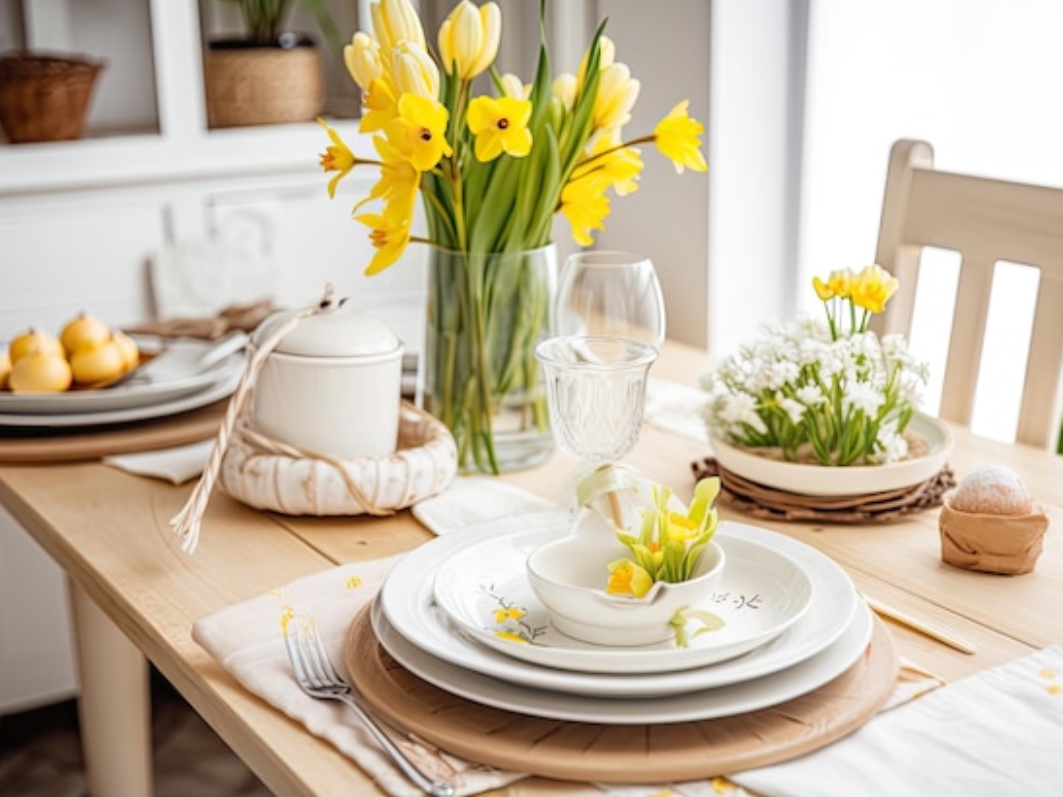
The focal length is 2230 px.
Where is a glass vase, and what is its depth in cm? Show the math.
Position in the image: (488, 354)
Edge pixels: (484, 253), (494, 473)
Size in the image = √((494 - 484)² + (473 - 253)²) = 220 px
Real size ≈ 18.3 cm
Depth = focal length · real size / size in the image = 2230 · 18.3 / 220 = 185.5 cm
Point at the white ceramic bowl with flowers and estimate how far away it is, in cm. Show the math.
Position in the image: (826, 401)
Edge pixels: (708, 422), (925, 381)
Size in the image = √((925 - 708)² + (422 - 381)²) = 221 px
Real size ≈ 17.1 cm
Depth = focal length · real size / size in the image = 2230 · 17.1 / 221 = 172.5 cm
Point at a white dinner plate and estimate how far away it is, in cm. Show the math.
Position in the image: (634, 708)
Edge pixels: (409, 669), (867, 646)
Size in the image = √((867 - 409)² + (669 - 646)²) = 459 px
Real size ≈ 28.2 cm
Depth = focal length · real size / size in the image = 2230 · 28.2 / 459 = 137.0 cm
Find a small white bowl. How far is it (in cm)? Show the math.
Position in the image: (840, 473)
Edge pixels: (723, 467), (947, 459)
Size in the image = √((947 - 723)² + (467 - 459)²) = 224 px
Real size ≈ 17.3 cm
Depth = focal length · real size / size in the image = 2230 · 17.3 / 224 = 172.2 cm
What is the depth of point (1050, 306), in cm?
200.7
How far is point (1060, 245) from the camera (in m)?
1.99
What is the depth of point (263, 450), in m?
1.76
